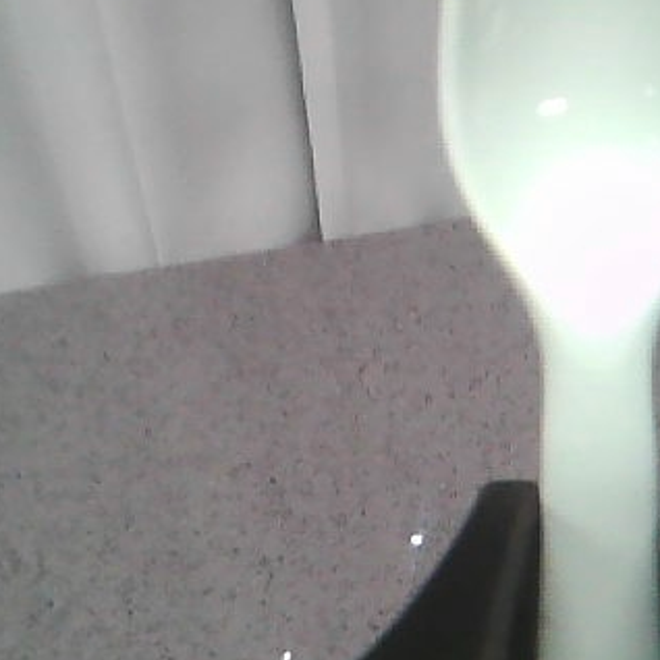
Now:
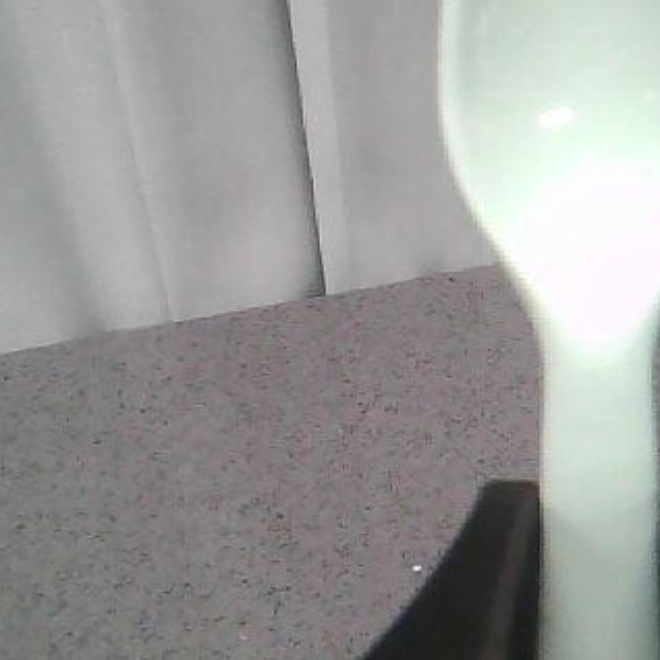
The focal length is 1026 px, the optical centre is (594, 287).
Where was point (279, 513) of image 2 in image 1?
[272, 477]
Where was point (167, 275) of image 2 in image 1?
[152, 217]
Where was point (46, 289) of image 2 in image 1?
[24, 230]
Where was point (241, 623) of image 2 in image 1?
[231, 596]
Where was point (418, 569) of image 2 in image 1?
[418, 542]
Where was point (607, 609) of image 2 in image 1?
moved
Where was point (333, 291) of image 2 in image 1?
[329, 236]
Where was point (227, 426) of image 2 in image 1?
[217, 381]
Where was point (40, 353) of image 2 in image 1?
[19, 298]
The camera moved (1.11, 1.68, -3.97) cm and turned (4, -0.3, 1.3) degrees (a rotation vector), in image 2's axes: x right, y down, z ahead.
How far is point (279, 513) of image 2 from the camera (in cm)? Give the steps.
Same point in image 1: (272, 477)
Lens distortion: small
Without the rotation = (272, 477) rotated by (-4, 0.3, -1.3) degrees = (278, 559)
Disparity in y = 559 - 513 = 46 px
Pixels from centre = 559 - 287 = 272 px
Depth = (focal length · move down - pixels from centre · move ahead) / disparity = (1026 · 1.68 - 272 · (-3.97)) / 46 = (1723.68 - (-1079.84)) / 46 = 2803.52 / 46 = 60.9 cm
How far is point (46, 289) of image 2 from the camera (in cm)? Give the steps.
Same point in image 1: (24, 230)
Lens distortion: small
Without the rotation = (24, 230) rotated by (-4, 0.3, -1.3) degrees = (31, 315)
Disparity in y = 315 - 289 = 26 px
Pixels from centre = 315 - 287 = 28 px
Depth = (focal length · move down - pixels from centre · move ahead) / disparity = (1026 · 1.68 - 28 · (-3.97)) / 26 = (1723.68 - (-111.16)) / 26 = 1834.84 / 26 = 70.6 cm
